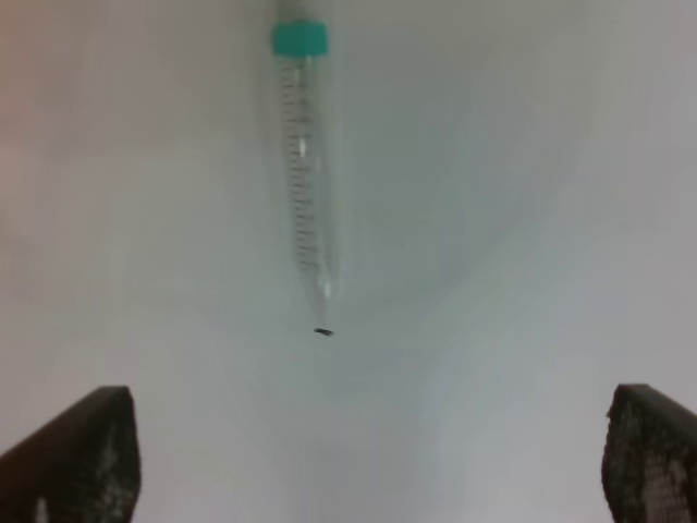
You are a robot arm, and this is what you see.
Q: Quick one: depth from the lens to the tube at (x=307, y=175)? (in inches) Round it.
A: About 11 in from the camera.
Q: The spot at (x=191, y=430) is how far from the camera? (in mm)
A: It's about 292 mm away.
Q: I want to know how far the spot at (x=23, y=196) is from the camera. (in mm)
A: Somewhere near 268 mm.
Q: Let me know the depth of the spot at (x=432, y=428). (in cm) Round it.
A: 30 cm.
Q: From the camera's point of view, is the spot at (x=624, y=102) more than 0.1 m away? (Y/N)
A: Y
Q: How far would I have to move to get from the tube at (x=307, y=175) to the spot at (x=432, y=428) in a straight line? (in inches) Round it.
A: I get 5 in.
